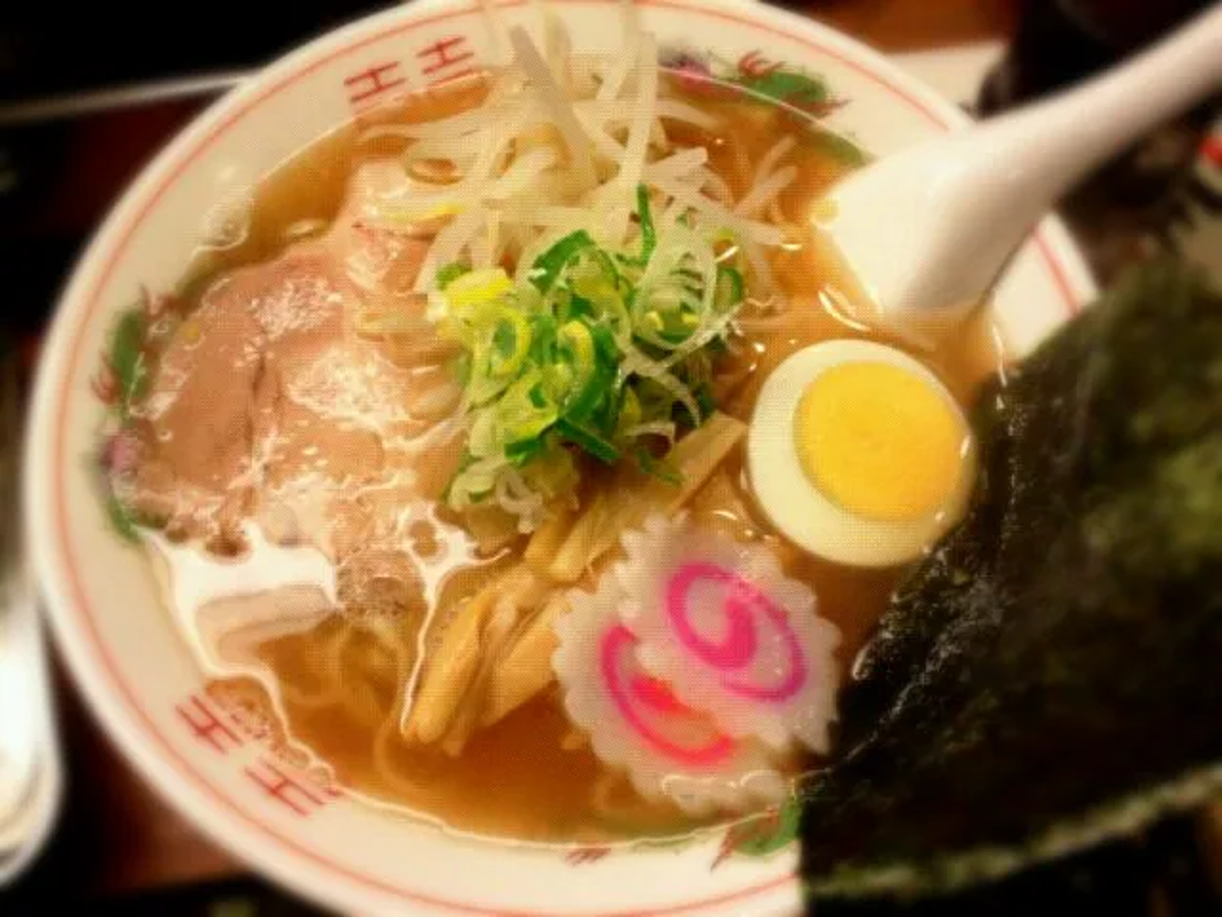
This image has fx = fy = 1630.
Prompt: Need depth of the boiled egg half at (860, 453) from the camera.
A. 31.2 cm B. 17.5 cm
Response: A

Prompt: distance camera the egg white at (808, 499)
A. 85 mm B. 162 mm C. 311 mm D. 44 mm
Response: C

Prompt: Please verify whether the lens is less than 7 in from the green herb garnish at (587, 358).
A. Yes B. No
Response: B

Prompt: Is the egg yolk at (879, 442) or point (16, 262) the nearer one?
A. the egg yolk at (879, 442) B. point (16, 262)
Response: A

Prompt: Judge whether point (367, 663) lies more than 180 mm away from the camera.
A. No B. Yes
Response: B

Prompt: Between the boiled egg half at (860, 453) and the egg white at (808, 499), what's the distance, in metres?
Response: 0.013 m

